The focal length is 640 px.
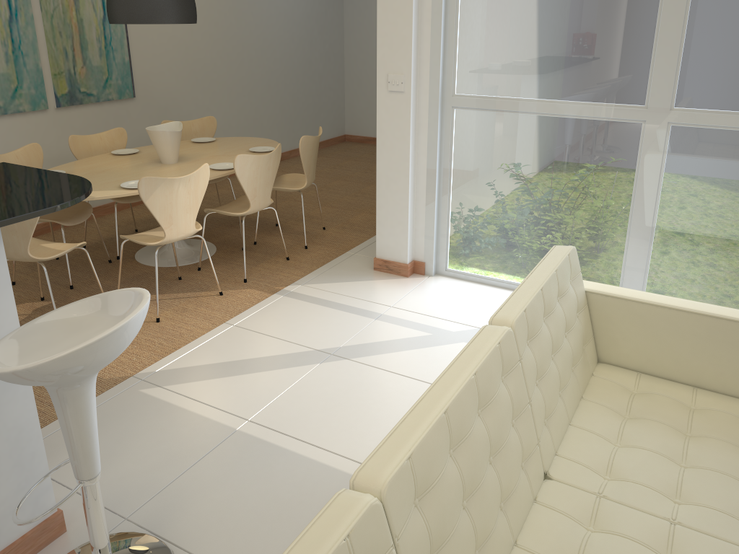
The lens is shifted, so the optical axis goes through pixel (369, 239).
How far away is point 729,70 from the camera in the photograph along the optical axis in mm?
3355

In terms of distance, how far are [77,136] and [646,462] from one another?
4.52 m

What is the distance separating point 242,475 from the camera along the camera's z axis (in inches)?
102

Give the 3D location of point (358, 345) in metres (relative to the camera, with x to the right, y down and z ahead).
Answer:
(-0.06, 0.60, 3.61)

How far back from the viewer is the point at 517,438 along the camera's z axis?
5.83ft

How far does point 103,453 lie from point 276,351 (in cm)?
106

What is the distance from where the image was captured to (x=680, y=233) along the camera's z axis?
3.70 meters

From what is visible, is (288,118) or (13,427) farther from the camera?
(288,118)

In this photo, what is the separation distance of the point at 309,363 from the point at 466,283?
57.5 inches

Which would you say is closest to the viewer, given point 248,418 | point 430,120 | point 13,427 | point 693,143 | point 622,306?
point 13,427

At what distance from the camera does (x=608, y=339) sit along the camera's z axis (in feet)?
8.26

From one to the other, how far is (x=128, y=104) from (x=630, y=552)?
18.5 ft

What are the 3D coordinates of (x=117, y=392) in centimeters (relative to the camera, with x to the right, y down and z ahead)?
(-124, 76, 316)

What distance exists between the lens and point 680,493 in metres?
1.88

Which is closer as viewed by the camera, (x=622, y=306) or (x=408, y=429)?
(x=408, y=429)

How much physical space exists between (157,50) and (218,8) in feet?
3.21

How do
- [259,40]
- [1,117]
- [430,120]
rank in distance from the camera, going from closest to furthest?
1. [430,120]
2. [1,117]
3. [259,40]

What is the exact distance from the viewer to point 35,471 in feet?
7.11

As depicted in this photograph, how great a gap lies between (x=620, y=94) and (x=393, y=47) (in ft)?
4.63

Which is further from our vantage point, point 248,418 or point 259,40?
point 259,40

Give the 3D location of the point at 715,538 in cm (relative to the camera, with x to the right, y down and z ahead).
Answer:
(92, 80, 171)

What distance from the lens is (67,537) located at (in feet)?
7.48

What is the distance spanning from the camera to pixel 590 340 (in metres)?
2.50
